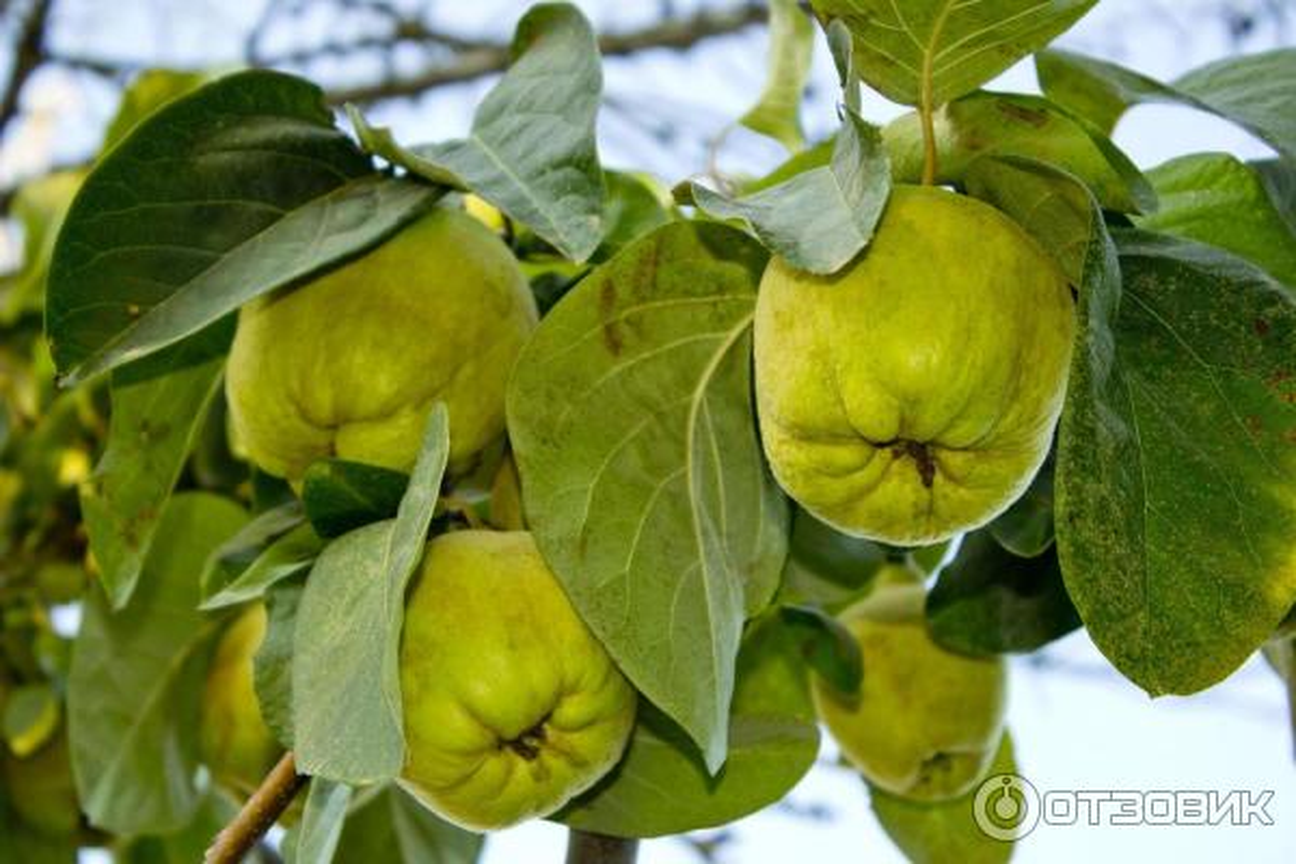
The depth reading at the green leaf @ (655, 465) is 67.9 cm.
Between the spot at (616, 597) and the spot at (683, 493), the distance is 3.7 cm.
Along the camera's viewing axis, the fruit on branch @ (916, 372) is 59.9 cm out.
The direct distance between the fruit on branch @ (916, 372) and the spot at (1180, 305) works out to 6.5 cm.
